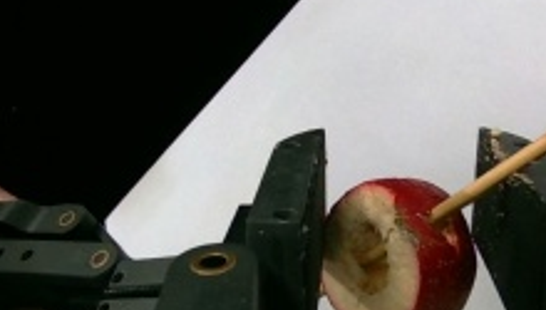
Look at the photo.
the spot at <145, 286>/the spot at <460, 35> closer to camera	spot at <145, 286>
straight-line distance the spot at <105, 269> to the spot at <145, 286> (millimetres)	14
the spot at <321, 125> observed depth (millimetres)	326
the spot at <368, 63> depth value (millimetres)	324
est. distance the spot at <460, 35> to the spot at <321, 125> (millimetres)	98
larger camera distance the spot at <105, 269> or the spot at <276, 48>	spot at <276, 48>
